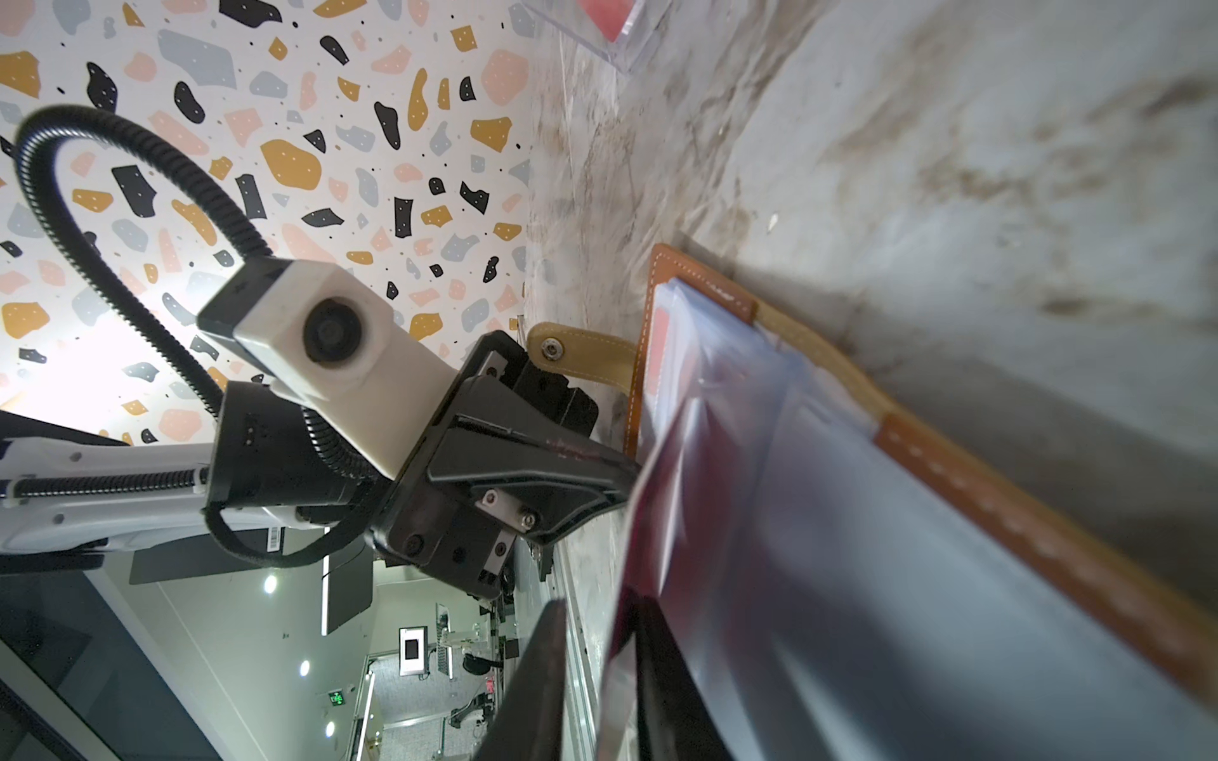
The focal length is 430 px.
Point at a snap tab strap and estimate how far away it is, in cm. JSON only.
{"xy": [579, 356], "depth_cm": 17.7}
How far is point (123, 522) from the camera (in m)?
0.253
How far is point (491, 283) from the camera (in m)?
0.680
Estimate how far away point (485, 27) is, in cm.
52.3
